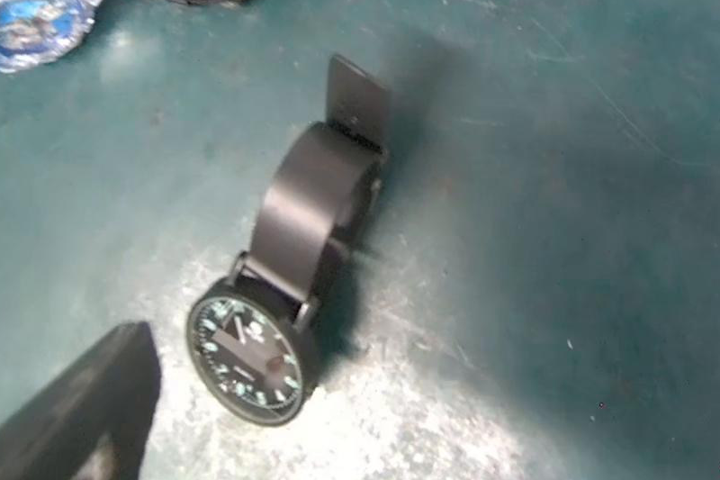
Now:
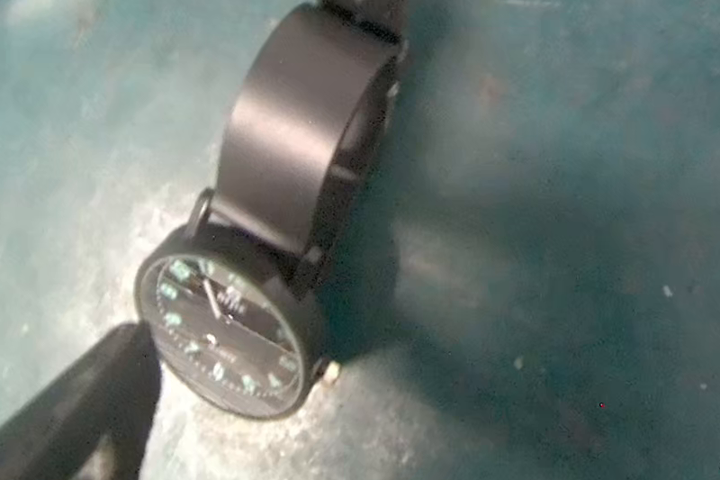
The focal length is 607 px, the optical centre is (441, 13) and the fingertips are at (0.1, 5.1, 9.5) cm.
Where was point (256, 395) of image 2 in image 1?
[266, 408]
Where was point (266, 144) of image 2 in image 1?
[286, 222]
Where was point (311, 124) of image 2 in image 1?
[317, 208]
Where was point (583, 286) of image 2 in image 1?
[509, 337]
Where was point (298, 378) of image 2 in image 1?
[297, 395]
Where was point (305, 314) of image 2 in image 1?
[305, 346]
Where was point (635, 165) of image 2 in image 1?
[551, 247]
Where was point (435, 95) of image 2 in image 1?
[408, 188]
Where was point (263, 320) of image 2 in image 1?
[276, 349]
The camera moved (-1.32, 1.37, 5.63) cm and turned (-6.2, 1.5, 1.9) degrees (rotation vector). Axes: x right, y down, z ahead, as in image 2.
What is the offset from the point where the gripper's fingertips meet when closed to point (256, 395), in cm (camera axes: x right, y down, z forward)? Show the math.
In image 1: (266, 408)
Lens distortion: small, but non-square pixels can throw off triangulation
Depth ≈ 12.0 cm
Right of the camera ≈ -3.7 cm
Down from the camera ≈ 7.1 cm
From the fingertips = (right, down, depth) - fingertips = (-3.7, 7.1, 12.0) - (0.1, 5.1, 9.5) = (-3.8, 2.0, 2.5) cm
Between the fingers? no
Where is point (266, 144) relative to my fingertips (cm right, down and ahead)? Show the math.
In image 1: (286, 222)
Lens distortion: small, but non-square pixels can throw off triangulation
Depth ≈ 10.8 cm
Right of the camera = (x - centre x) × depth / focal length = (266 - 441) × 10.8 / 607 = -3.1 cm
Down from the camera = (y - centre y) × depth / focal length = (144 - 13) × 10.8 / 607 = 2.3 cm
From the fingertips = (right, down, depth) - fingertips = (-3.1, 2.3, 10.8) - (0.1, 5.1, 9.5) = (-3.2, -2.8, 1.3) cm
Between the fingers? no
